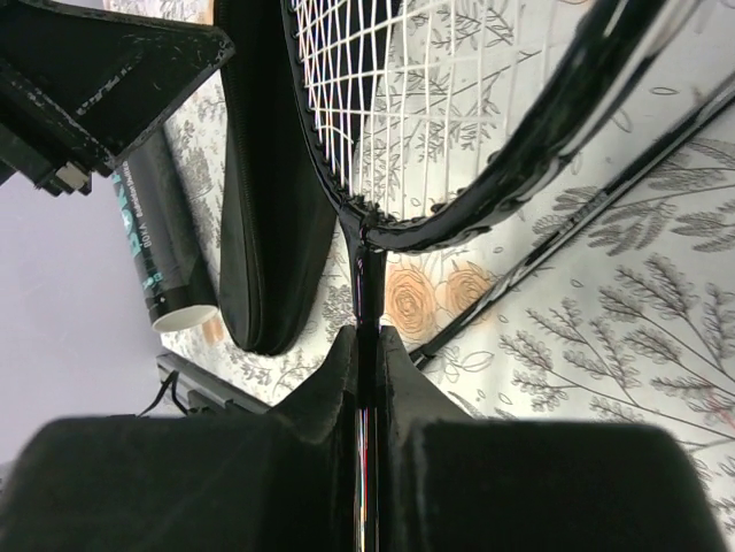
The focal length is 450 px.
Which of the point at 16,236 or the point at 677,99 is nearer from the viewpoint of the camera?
the point at 677,99

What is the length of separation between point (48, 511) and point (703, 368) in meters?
0.165

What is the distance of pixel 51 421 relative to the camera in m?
0.693

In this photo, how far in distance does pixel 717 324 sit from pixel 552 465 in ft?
0.446

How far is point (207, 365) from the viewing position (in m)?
0.552

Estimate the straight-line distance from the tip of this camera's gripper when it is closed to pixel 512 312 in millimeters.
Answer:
73

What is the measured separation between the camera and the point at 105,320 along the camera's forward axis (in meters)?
0.731

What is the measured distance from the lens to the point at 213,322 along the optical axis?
504 mm

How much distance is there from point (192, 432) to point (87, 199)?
81.6cm

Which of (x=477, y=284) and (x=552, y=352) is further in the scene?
(x=477, y=284)

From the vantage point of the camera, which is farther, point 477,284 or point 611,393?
point 477,284

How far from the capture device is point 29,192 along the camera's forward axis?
0.664 meters

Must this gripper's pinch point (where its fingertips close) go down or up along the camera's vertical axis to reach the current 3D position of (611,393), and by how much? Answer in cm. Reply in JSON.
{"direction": "down", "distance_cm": 2.2}

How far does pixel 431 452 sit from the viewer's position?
0.032 metres

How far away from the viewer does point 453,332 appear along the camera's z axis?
218 mm

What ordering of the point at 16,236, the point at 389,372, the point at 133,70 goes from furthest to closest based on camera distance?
the point at 16,236 > the point at 133,70 > the point at 389,372

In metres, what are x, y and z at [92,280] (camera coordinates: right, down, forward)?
(-0.450, -0.001, 0.717)

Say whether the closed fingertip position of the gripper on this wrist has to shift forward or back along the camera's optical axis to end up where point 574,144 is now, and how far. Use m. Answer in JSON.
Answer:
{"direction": "back", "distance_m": 0.079}

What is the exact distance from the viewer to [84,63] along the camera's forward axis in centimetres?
18.0

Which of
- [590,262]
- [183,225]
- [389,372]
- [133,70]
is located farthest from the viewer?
[183,225]

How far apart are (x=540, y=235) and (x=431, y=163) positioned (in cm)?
6.5

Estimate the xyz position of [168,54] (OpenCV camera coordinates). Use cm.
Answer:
(-9.0, -10.0, 19.7)

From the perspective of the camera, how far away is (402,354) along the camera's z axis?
0.115 metres

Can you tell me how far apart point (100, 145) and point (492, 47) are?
164 mm

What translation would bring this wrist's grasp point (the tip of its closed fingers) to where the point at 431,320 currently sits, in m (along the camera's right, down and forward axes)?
(0.032, 0.001, 0.080)

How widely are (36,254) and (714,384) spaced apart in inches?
32.17

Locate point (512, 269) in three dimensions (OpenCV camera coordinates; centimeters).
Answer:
(5.8, -0.5, 18.6)
